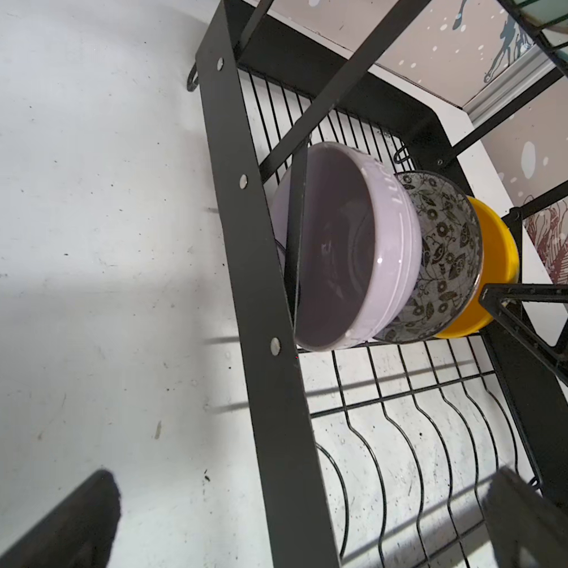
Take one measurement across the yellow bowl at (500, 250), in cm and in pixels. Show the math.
Real span: about 8.6 cm
Edge pixels: (469, 334), (497, 215)
Span in the image = sqrt((497 - 469)^2 + (334 - 215)^2) = 122 px
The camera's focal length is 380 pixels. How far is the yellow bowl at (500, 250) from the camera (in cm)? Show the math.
Depth = focal length * real span / span in the image = 380 * 8.6 / 122 = 26.8 cm
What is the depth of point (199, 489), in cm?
19.8
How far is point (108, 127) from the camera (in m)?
0.257
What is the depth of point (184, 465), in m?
0.198
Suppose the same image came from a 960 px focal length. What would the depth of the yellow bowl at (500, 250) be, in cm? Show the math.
Depth = focal length * real span / span in the image = 960 * 8.6 / 122 = 67.7 cm
